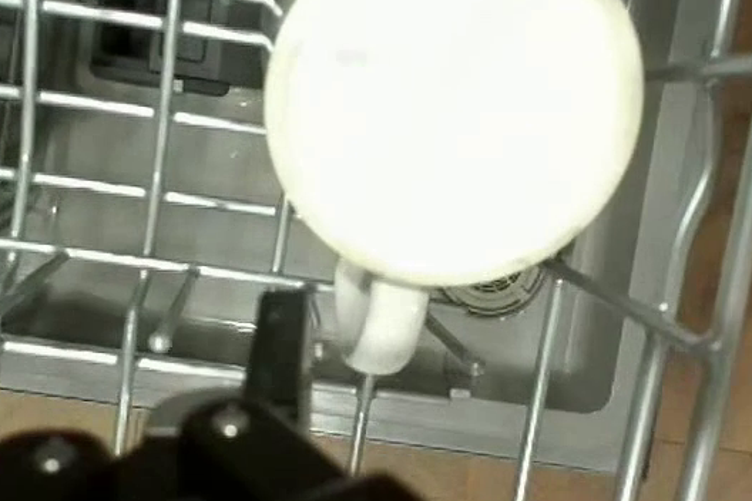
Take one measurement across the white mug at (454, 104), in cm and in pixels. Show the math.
Actual size ≈ 8.0 cm
Endpoints: (277, 170), (636, 37)
Size in pixels = sqrt((636 - 277)^2 + (170 - 37)^2) = 383 px
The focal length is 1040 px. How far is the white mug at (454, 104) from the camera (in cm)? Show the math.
Distance = focal length * actual size / size in pixels = 1040 * 8.0 / 383 = 21.7 cm
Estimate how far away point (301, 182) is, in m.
0.223
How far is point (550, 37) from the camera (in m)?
0.214
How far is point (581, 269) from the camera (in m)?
0.717
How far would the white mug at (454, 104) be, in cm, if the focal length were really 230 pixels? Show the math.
Distance = focal length * actual size / size in pixels = 230 * 8.0 / 383 = 4.8 cm
